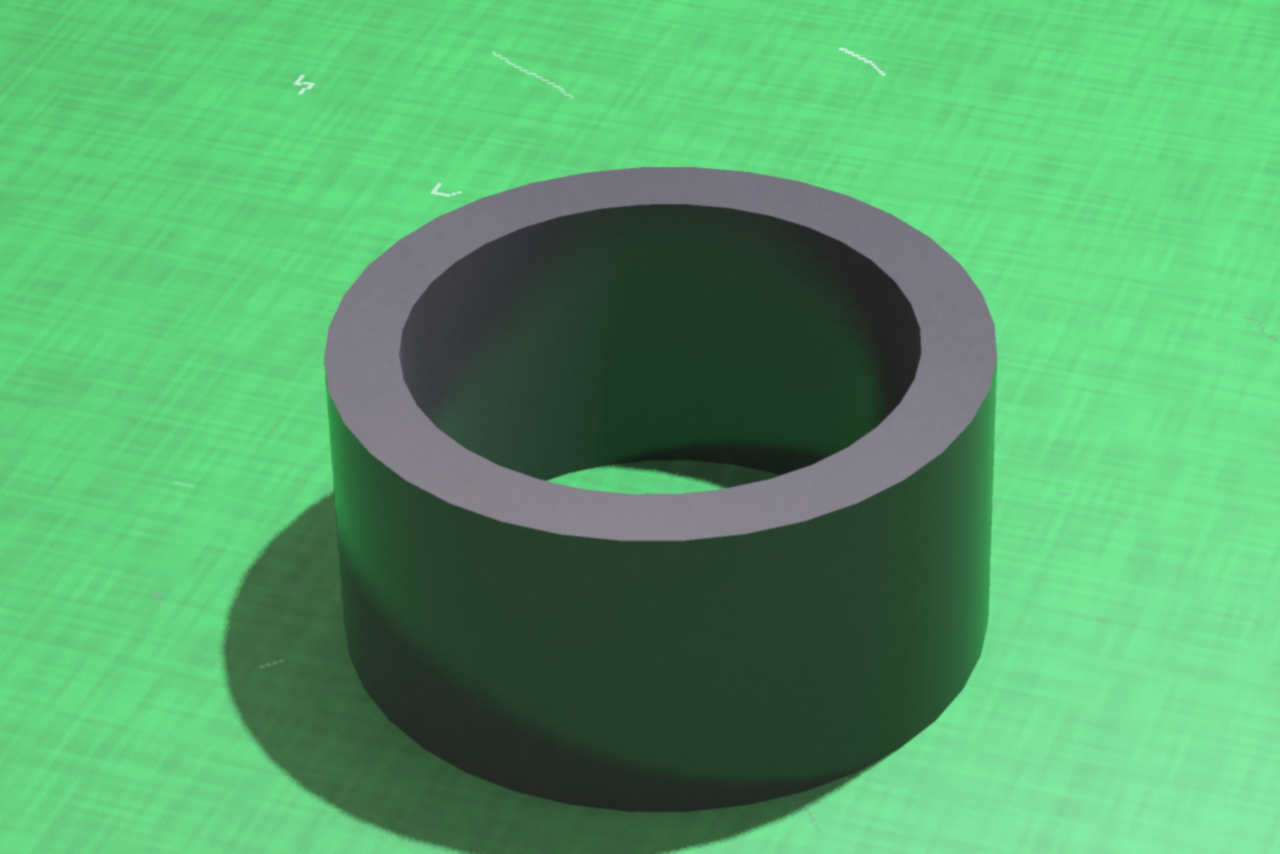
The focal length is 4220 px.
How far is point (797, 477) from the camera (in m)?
0.585
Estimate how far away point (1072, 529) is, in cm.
65.5
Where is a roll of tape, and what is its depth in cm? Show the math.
Location: (663, 591)
Opposite edges: (334, 489), (992, 489)
Size in pixels = 992 − 334 = 658 px
Real size ≈ 9.5 cm
Depth = focal length × real size ÷ size in pixels = 4220 × 9.5 ÷ 658 = 60.9 cm
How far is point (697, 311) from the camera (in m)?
0.656
